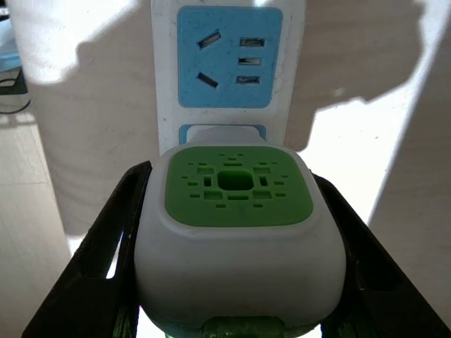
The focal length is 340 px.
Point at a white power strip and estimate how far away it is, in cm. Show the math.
Position in the image: (178, 115)
Edges: (155, 77), (294, 77)
Apparent span = 294 − 155 = 139 px
Actual span ≈ 5.1 cm
Distance from the camera = focal length × actual span ÷ apparent span = 340 × 5.1 ÷ 139 = 12.5 cm
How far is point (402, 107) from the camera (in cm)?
18.1
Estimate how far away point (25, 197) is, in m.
1.211
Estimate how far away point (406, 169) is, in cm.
20.3
